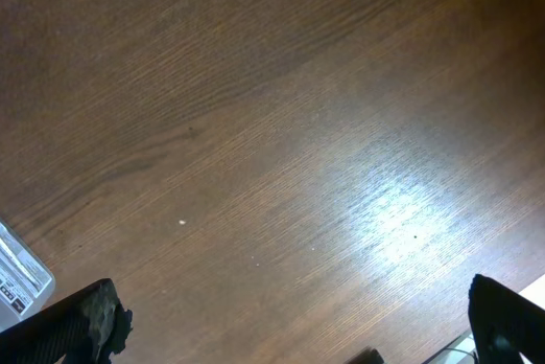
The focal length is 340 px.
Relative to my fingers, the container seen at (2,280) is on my left.
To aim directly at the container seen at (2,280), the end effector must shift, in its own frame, down.
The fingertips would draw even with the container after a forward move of 11.5 cm.
